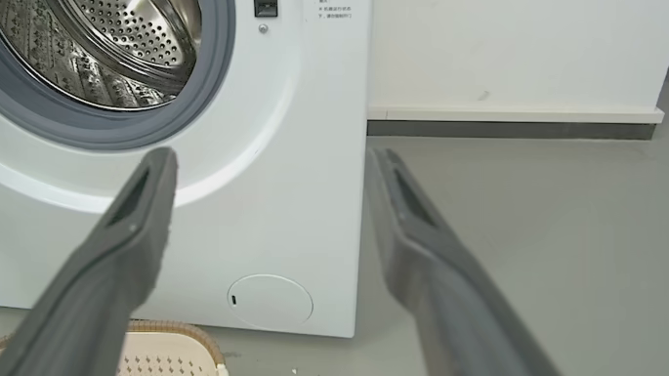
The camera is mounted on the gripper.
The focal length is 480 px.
Q: From where this photo was taken, how far away is pixel <330, 301> (inches)?
A: 25.8
Q: Between pixel <181, 17> and pixel <570, 98>, what's closest to the camera?
A: pixel <181, 17>
Q: Pixel <491, 63> or pixel <544, 317>: which one is farther away from the camera?
A: pixel <491, 63>
Q: Now find how far pixel <491, 63> is from pixel <544, 317>. Measure in inches.
A: 21.3
Q: Tell which is farther away: pixel <413, 21> or pixel <514, 141>.
A: pixel <514, 141>
Q: How far would I have to move to get from pixel <330, 301> to pixel <570, 98> in a straight line (inches)?
A: 30.4
